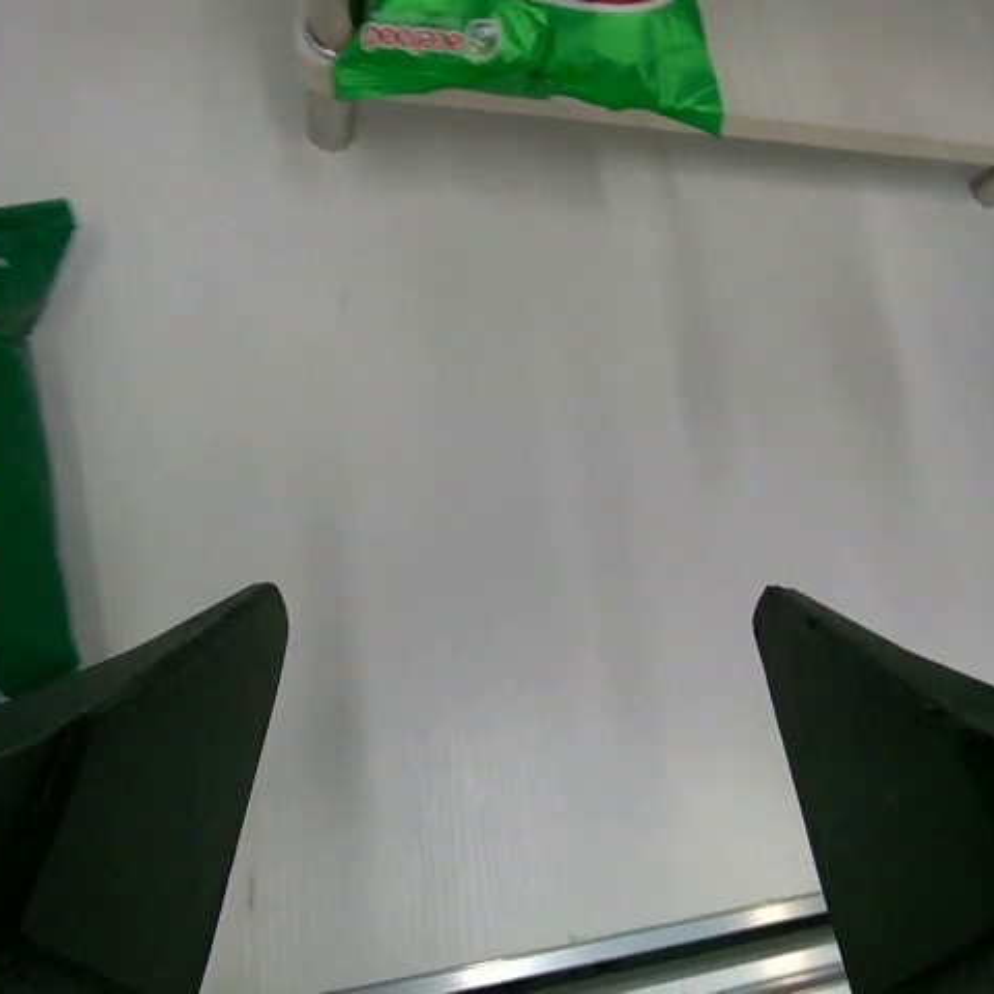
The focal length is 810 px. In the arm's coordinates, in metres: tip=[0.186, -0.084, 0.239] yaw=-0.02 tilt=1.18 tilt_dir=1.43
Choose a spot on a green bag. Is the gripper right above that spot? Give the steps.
Green bag: pixel (609, 52)
Going straight down, the gripper lands at: (384, 692)
Error right in the picture ≈ 0.070 m
Error up in the picture ≈ 0.278 m
Picture right, in the arm's axes = (cos(yaw), sin(yaw)) = (cos(-0.02), sin(-0.02)) = (1.000, -0.020)
Picture up, in the arm's axes = (-sin(yaw), cos(yaw)) = (0.020, 1.000)
Move = error right × picture right + error up × picture up = 0.070 × (1.000, -0.020) + 0.278 × (0.020, 1.000) = (0.076, 0.277) m
Goal = tip + move = (0.186, -0.084) + (0.076, 0.277) = (0.262, 0.193) m
Length of the move = √(0.076² + 0.277²) = 0.287 m
Lined up (within 0.02 m)? 0.287 ≥ 0.02, so no
